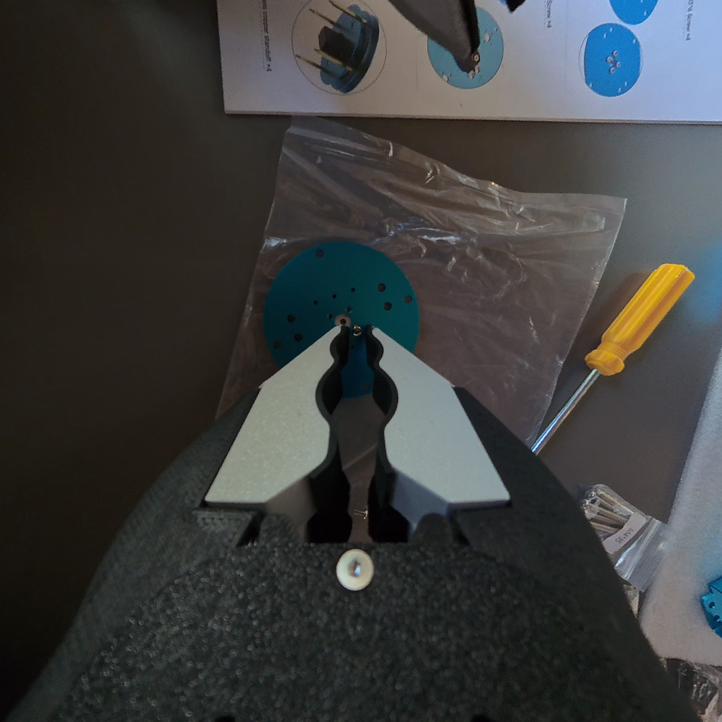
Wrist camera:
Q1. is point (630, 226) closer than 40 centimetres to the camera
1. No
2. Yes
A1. 2. Yes

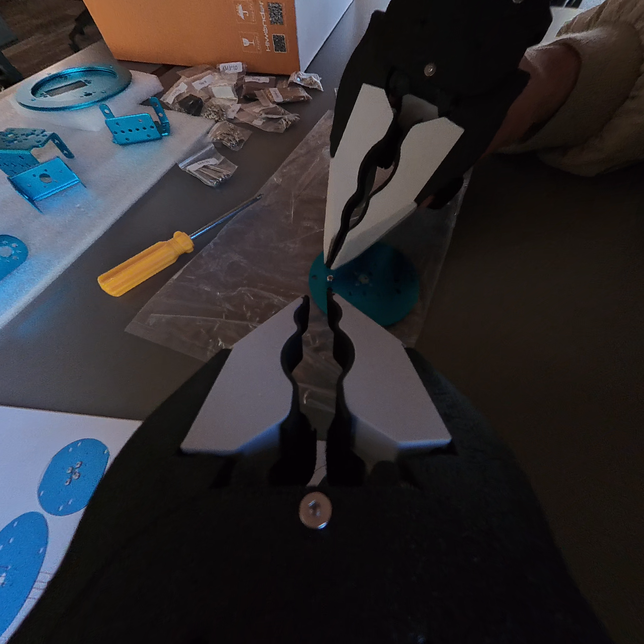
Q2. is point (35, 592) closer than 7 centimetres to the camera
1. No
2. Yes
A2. 1. No

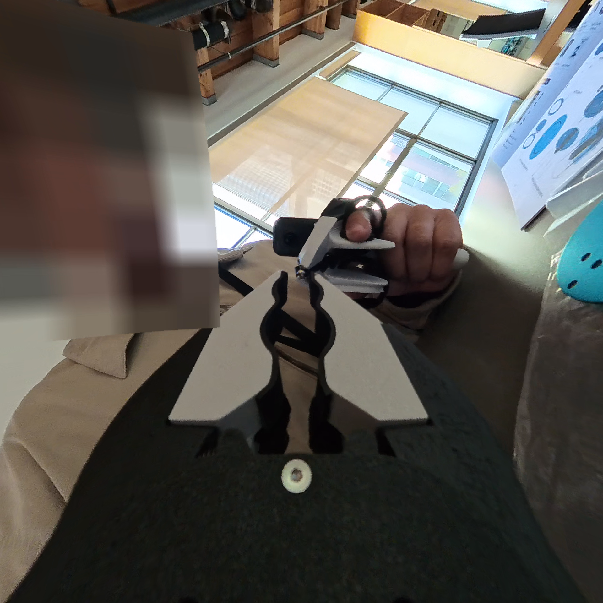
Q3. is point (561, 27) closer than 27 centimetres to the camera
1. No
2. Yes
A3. 1. No

